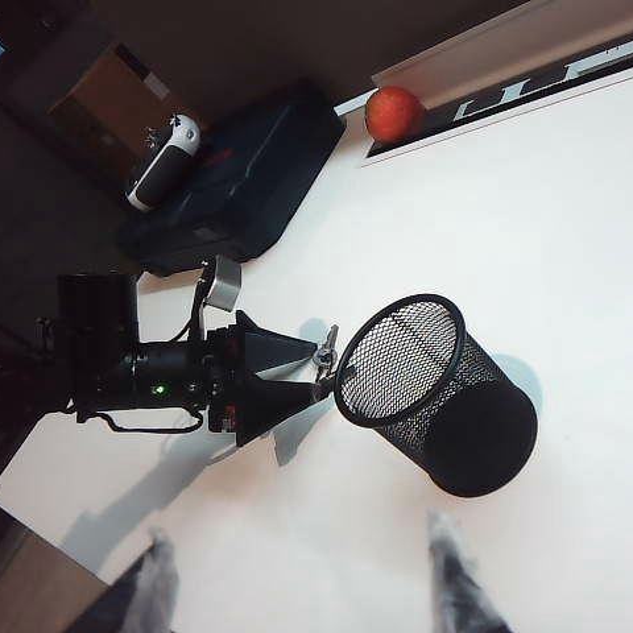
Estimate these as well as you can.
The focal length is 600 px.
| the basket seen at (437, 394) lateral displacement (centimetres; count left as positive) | -4.6 |
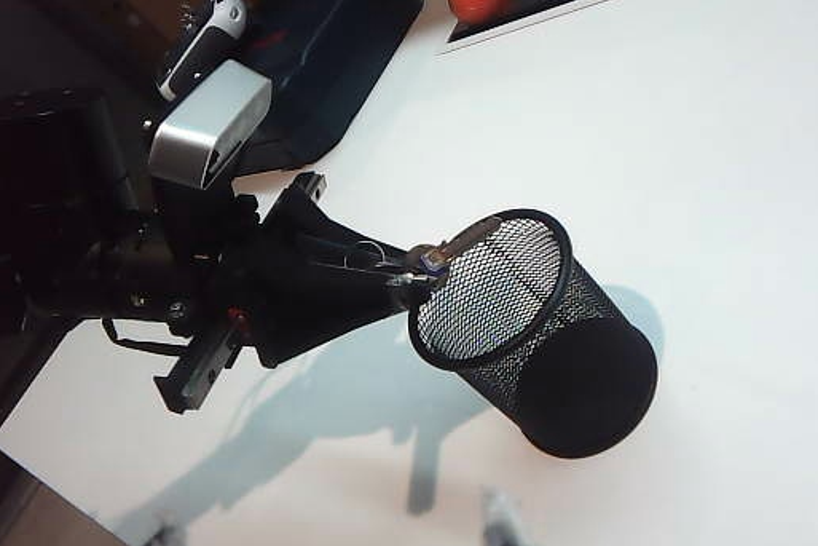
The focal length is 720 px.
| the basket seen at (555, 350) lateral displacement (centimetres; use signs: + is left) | -7.4 |
